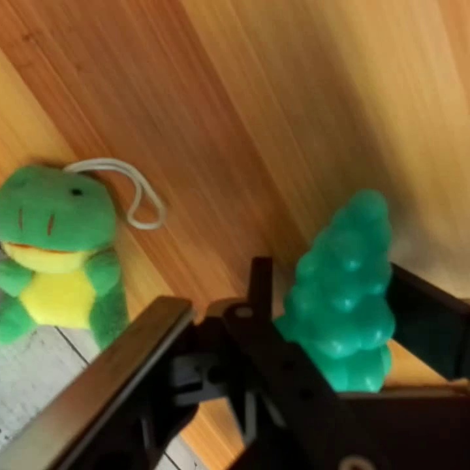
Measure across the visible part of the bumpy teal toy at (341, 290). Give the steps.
Actual size ≈ 2.8 cm
Opposite edges: (289, 290), (387, 290)
Size in the image = 387 − 289 = 98 px
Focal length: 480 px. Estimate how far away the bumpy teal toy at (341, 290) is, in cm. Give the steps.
Distance = focal length × actual size / size in the image = 480 × 2.8 / 98 = 13.7 cm
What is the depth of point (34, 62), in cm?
14.9
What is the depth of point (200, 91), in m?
0.143
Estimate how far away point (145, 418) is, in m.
0.094
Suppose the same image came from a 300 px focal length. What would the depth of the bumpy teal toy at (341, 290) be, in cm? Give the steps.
Distance = focal length × actual size / size in the image = 300 × 2.8 / 98 = 8.6 cm
